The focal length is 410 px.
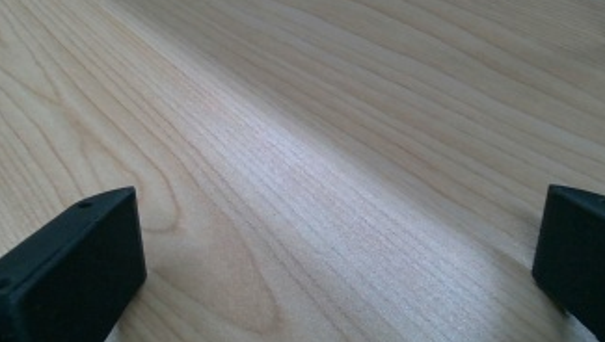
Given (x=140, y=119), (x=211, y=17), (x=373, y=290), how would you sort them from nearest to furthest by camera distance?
1. (x=373, y=290)
2. (x=140, y=119)
3. (x=211, y=17)

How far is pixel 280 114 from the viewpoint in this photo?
175 mm

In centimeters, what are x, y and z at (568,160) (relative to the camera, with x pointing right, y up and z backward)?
(10.9, 0.4, -16.5)

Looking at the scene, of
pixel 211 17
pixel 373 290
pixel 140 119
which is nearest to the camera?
pixel 373 290

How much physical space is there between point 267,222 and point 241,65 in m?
0.088

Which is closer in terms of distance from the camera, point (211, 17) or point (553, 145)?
point (553, 145)

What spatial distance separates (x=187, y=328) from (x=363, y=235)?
0.064m

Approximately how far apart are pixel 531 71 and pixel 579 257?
14.2 centimetres

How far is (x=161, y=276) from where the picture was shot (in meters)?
0.129

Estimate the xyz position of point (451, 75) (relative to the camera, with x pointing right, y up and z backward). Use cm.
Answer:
(7.2, 4.6, -19.6)

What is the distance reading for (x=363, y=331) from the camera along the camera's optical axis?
4.73 inches

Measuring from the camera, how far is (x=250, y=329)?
120mm

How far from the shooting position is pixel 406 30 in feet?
0.716

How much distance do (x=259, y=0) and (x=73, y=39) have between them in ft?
0.330

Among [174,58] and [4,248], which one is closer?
[4,248]

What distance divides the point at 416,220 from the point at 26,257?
11.7 cm

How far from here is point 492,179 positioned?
157 millimetres

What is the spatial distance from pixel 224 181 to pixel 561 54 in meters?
0.185

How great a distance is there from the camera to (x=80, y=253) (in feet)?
0.234

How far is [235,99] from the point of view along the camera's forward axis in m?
0.180

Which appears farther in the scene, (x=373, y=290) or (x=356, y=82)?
(x=356, y=82)

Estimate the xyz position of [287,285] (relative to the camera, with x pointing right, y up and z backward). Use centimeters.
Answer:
(-0.5, -3.6, -12.8)

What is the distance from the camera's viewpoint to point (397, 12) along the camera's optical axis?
0.229 m
